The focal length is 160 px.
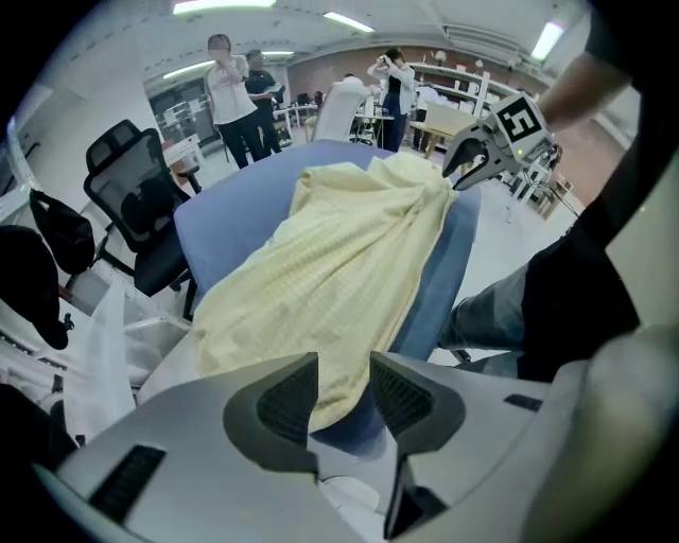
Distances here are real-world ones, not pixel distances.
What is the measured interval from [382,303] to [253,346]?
0.136 metres

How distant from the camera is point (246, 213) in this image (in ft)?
0.861

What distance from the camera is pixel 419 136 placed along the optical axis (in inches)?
103.30

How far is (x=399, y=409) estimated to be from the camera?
0.076 metres

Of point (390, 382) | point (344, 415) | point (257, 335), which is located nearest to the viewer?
point (390, 382)

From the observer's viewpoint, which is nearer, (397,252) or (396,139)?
(397,252)

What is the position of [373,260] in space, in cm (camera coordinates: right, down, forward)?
(3.7, -1.6, 17.9)

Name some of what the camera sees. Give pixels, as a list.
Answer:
- black office chair [127, 202]

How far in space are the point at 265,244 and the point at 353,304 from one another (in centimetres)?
14.1

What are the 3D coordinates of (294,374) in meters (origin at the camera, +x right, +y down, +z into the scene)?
(-0.027, 0.056, 0.079)

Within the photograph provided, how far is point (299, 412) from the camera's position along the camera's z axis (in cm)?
8.1

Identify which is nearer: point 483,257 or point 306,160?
point 306,160

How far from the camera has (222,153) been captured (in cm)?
294.5

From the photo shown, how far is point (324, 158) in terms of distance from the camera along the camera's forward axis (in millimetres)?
413

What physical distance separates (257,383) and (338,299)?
4.11 inches

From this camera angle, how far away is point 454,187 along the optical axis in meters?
0.237

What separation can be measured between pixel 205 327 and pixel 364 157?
0.538 metres

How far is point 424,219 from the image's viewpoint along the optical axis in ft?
0.717
